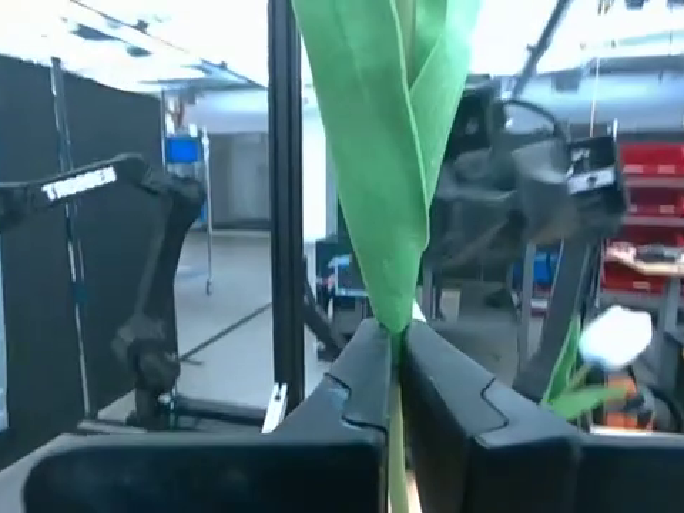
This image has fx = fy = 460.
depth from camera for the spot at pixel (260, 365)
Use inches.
about 120.3 inches
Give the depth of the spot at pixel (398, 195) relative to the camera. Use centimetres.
about 9.9 centimetres
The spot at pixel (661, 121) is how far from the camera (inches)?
about 154.4 inches
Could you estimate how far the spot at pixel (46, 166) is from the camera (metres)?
about 2.120 metres
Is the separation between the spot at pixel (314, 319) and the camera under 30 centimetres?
no
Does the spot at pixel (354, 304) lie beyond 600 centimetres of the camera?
no
